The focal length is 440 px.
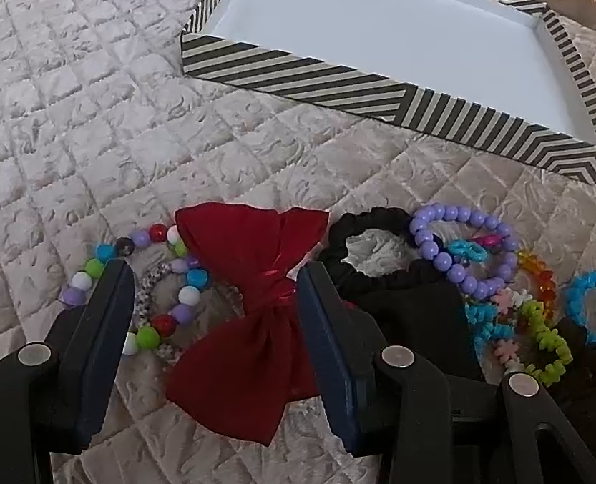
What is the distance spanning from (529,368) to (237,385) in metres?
0.143

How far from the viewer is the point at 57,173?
225 mm

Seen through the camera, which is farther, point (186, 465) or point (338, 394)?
point (186, 465)

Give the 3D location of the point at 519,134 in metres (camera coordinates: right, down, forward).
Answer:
(0.152, -0.065, 0.267)

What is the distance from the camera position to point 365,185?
0.256 m

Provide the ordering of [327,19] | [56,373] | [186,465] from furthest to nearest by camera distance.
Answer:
[327,19] > [186,465] > [56,373]

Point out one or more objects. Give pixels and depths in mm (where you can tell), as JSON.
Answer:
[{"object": "red bow", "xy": [255, 310], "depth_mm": 181}, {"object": "multicolour bead bracelet", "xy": [147, 294]}, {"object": "striped tray", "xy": [362, 74], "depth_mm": 252}, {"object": "black scrunchie", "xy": [374, 252], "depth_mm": 232}, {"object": "purple bead bracelet", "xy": [460, 246]}]

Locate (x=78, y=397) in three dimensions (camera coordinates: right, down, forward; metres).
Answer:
(-0.037, 0.030, 0.069)

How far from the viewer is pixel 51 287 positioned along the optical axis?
189mm

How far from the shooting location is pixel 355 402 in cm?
7.9

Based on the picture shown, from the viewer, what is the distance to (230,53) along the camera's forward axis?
25.6 cm

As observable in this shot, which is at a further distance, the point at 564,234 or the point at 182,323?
the point at 564,234

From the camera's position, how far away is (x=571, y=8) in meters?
0.462

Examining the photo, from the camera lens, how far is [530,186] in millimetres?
279

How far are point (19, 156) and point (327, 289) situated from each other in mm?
218

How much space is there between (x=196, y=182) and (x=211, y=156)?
21mm

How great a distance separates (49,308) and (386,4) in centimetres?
37.4

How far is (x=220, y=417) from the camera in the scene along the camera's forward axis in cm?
15.7
